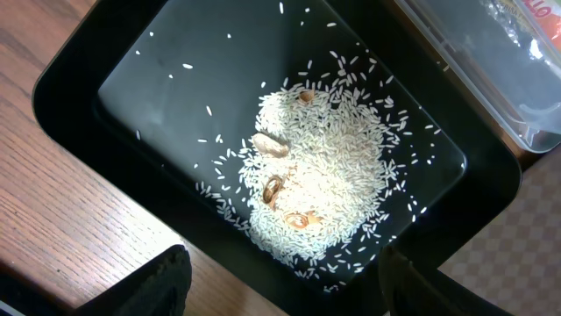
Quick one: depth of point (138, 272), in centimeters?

7.4

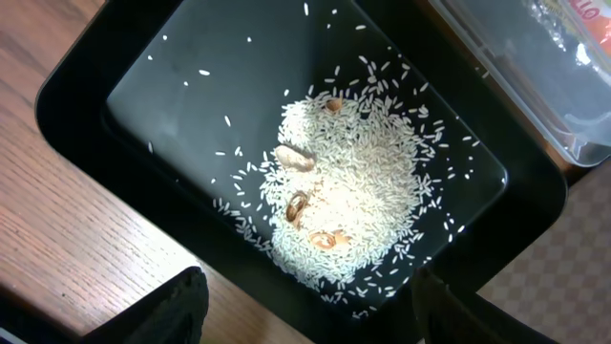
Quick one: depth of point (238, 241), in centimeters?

22.2

